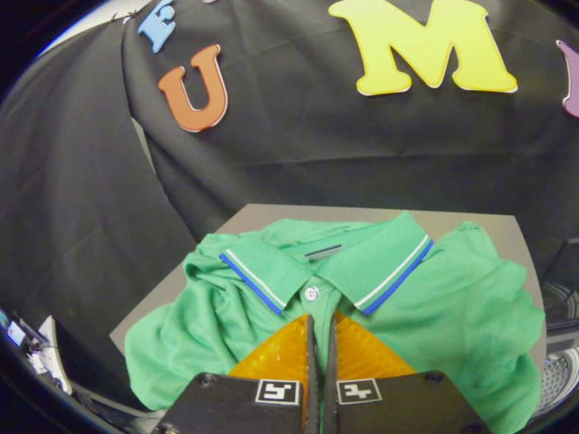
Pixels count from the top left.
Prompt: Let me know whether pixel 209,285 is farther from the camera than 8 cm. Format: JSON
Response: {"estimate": true}

